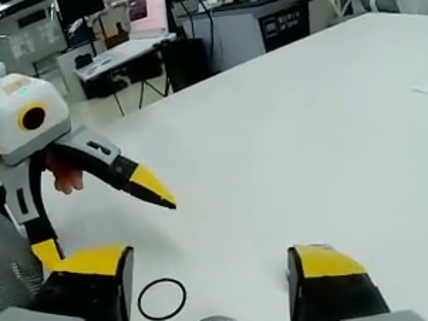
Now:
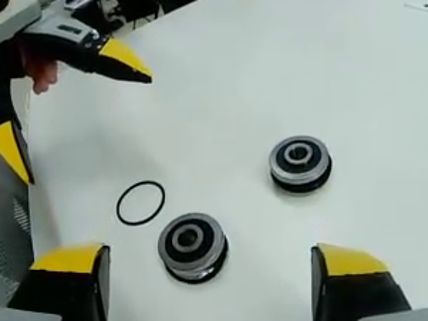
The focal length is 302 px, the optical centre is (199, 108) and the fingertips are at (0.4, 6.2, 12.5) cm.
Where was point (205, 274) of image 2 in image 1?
out of view
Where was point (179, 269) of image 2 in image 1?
out of view
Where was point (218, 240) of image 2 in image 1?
out of view
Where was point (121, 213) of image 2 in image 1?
[143, 308]
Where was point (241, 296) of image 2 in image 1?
out of view
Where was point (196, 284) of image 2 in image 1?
out of view
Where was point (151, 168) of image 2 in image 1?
[171, 260]
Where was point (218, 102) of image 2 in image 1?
[233, 200]
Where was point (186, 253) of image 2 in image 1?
out of view
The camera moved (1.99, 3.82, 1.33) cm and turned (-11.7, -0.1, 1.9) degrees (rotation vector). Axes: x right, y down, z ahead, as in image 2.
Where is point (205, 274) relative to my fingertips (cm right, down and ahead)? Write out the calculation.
Same point in image 1: out of view, so can't triangulate
Estimated depth ~ 15.6 cm
Right of the camera ~ 0.3 cm
Down from the camera ~ 9.6 cm
From the fingertips = (right, down, depth) - fingertips = (0.3, 9.6, 15.6) - (0.4, 6.2, 12.5) = (-0.1, 3.4, 3.1) cm
If I closed now, would that point be between the fingertips? no
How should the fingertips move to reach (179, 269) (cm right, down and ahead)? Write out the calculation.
Same point in image 1: out of view, so can't triangulate
Estimated depth ~ 15.3 cm
Right of the camera ~ -1.1 cm
Down from the camera ~ 9.1 cm
From the fingertips = (right, down, depth) - fingertips = (-1.1, 9.1, 15.3) - (0.4, 6.2, 12.5) = (-1.5, 2.9, 2.8) cm
If I closed now, would that point be between the fingertips? no
